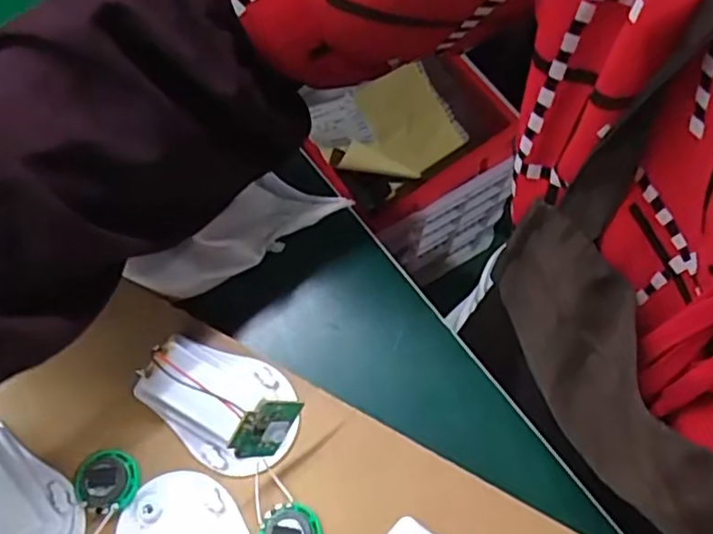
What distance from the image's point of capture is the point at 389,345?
351mm

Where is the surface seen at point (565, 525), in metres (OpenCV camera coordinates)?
(0.097, 0.120, 0.294)

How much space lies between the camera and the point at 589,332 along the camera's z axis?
0.268m

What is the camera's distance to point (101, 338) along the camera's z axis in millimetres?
324

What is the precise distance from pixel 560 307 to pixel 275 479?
154 millimetres

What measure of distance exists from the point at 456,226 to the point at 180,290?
0.709 metres

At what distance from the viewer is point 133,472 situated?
0.304 m

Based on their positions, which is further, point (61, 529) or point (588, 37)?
point (61, 529)

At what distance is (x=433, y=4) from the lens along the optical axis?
0.809 ft

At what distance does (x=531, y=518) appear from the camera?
0.296 m

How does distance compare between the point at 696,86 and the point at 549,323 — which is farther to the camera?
the point at 549,323

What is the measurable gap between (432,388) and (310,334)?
2.84 inches

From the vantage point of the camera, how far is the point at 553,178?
0.266 meters

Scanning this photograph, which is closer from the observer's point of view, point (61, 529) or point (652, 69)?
point (652, 69)

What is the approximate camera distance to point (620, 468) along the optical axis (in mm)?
267

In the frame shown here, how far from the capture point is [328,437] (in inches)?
12.24

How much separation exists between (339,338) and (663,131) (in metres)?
0.195

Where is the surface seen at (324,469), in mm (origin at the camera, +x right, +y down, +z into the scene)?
(-15, 96, 306)

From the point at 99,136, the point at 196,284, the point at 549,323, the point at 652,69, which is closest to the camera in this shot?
the point at 652,69

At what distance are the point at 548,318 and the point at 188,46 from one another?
190 mm

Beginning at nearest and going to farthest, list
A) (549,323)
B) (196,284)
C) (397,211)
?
(549,323), (196,284), (397,211)

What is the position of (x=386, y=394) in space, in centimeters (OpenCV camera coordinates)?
(1.6, 6.7, 33.7)

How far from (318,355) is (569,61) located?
0.638ft
